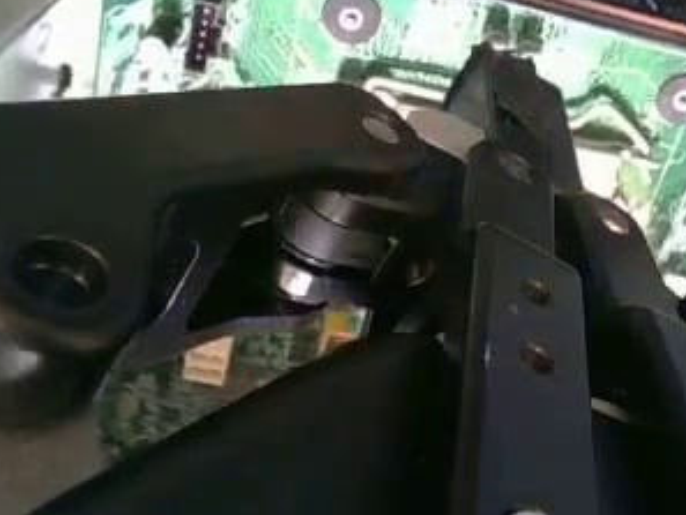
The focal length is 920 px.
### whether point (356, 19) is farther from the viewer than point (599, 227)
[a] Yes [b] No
a

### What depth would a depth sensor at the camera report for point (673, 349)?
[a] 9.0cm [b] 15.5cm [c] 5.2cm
a

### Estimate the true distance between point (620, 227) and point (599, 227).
0.4cm

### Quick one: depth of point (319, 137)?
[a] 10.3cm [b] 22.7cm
a

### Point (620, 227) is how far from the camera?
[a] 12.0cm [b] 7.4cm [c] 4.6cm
a

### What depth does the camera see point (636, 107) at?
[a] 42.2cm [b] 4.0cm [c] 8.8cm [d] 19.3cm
d

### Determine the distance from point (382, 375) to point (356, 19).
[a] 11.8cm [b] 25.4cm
a

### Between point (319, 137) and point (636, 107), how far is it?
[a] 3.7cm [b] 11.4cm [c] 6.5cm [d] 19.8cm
b

